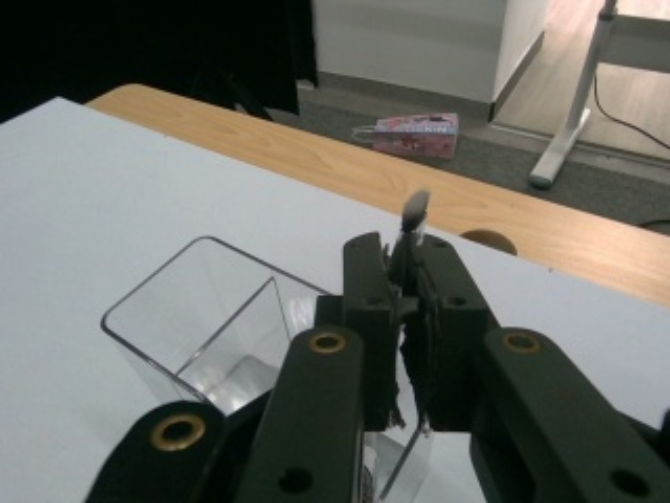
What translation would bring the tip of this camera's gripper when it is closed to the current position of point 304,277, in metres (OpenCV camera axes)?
(-0.034, 0.010, 0.213)

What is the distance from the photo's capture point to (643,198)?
1.341 metres

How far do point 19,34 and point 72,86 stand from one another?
6.02 inches

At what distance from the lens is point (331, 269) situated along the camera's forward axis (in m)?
0.329

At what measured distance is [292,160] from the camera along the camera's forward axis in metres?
0.472

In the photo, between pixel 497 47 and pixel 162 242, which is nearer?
pixel 162 242

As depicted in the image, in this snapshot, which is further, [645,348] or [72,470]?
[645,348]

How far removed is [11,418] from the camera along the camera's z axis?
0.267m

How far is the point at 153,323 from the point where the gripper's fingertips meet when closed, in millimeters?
133

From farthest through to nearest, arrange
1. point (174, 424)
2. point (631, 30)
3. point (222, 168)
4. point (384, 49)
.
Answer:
point (384, 49) > point (631, 30) > point (222, 168) > point (174, 424)

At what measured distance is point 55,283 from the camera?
34.1 centimetres

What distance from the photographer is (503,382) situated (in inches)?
2.53

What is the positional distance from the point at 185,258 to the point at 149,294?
22mm

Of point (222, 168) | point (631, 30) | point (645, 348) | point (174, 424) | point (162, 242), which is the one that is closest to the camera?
point (174, 424)

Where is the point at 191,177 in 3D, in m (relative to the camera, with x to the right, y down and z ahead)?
(-0.133, -0.069, 0.427)

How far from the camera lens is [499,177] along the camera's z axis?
1436mm

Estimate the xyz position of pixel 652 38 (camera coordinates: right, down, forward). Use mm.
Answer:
(905, -607, 1259)

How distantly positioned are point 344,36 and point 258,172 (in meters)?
1.512

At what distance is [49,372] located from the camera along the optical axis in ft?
0.941

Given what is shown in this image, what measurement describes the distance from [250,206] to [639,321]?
0.297 metres

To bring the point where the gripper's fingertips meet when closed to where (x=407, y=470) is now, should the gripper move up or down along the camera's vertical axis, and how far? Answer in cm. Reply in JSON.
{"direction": "down", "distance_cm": 6.9}

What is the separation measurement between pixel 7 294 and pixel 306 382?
1.183 ft

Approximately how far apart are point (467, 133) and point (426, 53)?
1.041ft

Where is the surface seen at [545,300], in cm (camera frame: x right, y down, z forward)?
(13.9, 3.2, 29.5)

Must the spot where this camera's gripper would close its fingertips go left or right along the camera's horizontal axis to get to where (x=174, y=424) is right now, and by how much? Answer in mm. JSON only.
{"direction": "left", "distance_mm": 33}

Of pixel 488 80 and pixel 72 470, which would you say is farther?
pixel 488 80

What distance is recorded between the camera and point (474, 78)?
5.128 feet
